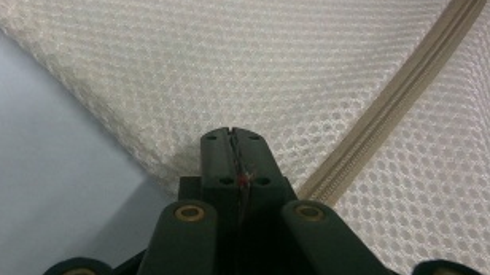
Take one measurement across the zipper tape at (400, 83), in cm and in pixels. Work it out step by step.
Physical size ≈ 1.2 cm
Edge pixels: (395, 75), (420, 94)
Apparent size = √((420 − 395)² + (94 − 75)²) = 31 px
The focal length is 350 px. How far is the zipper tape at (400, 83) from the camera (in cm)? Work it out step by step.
Distance = focal length × physical size / apparent size = 350 × 1.2 / 31 = 13.5 cm
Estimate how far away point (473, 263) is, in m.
0.10
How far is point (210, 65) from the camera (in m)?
0.12
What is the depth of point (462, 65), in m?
0.14
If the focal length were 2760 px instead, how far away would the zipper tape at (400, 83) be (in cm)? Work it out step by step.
Distance = focal length × physical size / apparent size = 2760 × 1.2 / 31 = 106.8 cm
